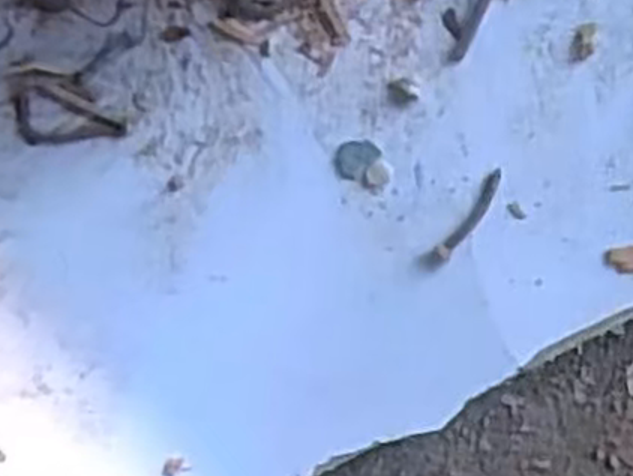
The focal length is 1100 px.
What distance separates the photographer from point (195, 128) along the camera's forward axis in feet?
1.109

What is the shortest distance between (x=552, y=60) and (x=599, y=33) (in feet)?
0.051

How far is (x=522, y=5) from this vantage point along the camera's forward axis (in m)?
0.313

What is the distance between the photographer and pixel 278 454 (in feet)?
1.127

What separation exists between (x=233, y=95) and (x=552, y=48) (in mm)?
97

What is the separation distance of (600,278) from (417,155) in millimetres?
65

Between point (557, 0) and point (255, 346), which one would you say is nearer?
point (557, 0)

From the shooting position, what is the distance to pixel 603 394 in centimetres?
34.4

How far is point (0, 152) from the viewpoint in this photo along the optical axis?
0.350 metres

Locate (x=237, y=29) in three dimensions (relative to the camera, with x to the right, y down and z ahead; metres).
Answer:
(-0.023, -0.063, 0.331)

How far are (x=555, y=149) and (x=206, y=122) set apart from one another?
0.346ft

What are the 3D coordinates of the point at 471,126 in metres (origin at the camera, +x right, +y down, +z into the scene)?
(0.046, -0.033, 0.320)

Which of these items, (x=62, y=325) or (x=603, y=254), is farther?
(x=62, y=325)

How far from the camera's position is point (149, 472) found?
35.0cm

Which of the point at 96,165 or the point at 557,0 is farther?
the point at 96,165

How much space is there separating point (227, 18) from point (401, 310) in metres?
0.101

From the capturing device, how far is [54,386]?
0.355 m

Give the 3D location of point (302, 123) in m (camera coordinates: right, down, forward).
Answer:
(-0.004, -0.034, 0.331)

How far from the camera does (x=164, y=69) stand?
338 millimetres

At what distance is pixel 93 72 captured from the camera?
13.43 inches
